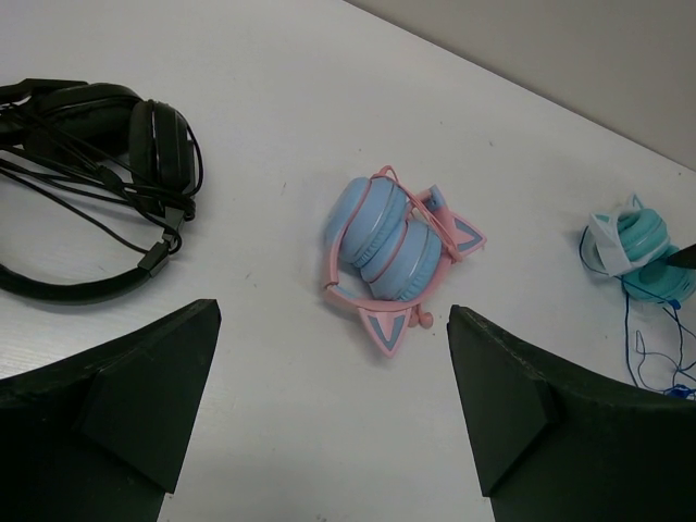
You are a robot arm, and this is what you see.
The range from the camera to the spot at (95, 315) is 328 mm.
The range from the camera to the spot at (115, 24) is 426 mm.
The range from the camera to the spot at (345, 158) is 479 mm.
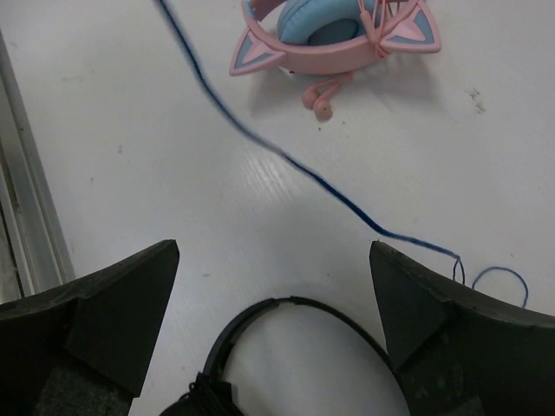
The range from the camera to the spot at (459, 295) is 87 mm.
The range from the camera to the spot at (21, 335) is 63 mm.
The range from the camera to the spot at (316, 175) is 295 mm.
